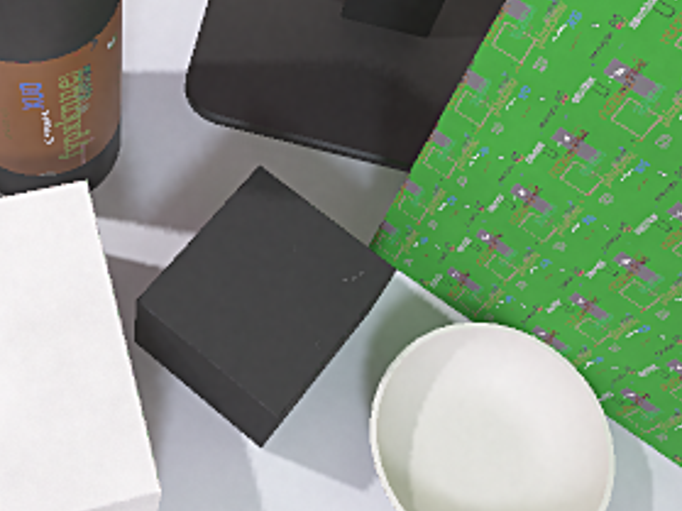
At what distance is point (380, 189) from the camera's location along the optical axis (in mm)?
639

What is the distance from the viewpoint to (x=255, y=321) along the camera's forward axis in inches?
20.55

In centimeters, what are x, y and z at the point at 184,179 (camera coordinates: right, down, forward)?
(-9.0, -4.3, 61.8)

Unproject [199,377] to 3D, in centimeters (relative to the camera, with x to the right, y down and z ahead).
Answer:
(-7.1, 6.1, 54.5)

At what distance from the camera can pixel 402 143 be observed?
64.2 cm

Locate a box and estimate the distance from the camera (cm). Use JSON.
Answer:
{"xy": [52, 370], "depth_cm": 47.1}

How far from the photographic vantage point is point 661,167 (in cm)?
42.6

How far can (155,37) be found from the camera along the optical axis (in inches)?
25.55

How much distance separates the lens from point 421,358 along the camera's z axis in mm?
584

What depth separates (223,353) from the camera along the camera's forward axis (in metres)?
0.51

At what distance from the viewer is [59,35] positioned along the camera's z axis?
1.453 feet
